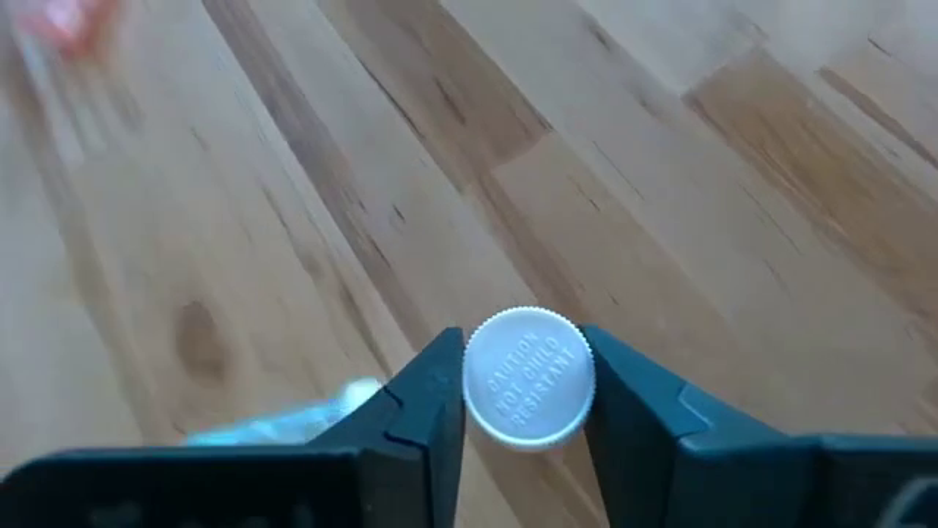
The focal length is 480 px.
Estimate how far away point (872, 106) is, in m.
0.169
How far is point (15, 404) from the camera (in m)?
0.173
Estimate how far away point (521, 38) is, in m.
0.198
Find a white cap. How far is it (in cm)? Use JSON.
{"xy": [529, 371], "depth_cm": 9.1}
